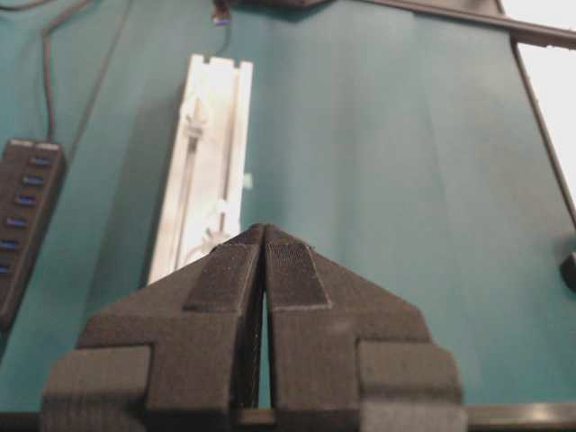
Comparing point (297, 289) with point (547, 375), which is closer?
point (297, 289)

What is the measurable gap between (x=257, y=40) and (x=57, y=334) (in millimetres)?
387

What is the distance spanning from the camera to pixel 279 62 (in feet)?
2.017

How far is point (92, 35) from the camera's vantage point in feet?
1.940

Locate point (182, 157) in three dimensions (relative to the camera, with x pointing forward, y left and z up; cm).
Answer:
(48.9, 8.0, 4.7)

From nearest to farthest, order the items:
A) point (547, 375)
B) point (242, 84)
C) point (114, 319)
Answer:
point (114, 319), point (547, 375), point (242, 84)

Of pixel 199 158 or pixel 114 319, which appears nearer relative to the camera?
pixel 114 319

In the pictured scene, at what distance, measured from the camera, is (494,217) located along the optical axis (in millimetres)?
528

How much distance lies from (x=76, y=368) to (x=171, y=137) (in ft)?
1.507

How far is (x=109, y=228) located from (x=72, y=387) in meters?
0.391

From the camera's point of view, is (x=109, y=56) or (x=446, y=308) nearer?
(x=446, y=308)

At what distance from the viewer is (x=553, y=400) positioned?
422mm

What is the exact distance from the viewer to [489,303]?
466mm

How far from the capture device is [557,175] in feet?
1.903

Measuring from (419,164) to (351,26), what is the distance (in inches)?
8.68

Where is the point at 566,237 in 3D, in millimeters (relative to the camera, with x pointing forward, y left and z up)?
(527, -268, -23)

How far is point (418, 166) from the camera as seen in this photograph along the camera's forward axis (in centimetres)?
55.3

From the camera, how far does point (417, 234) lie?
0.499m

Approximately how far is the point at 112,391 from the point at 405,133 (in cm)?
53.7

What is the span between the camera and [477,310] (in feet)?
1.510

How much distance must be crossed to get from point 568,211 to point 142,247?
40.2cm

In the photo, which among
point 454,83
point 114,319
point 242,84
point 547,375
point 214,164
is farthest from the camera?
point 454,83

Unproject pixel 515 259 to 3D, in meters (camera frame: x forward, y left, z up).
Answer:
(0.500, -0.209, -0.041)
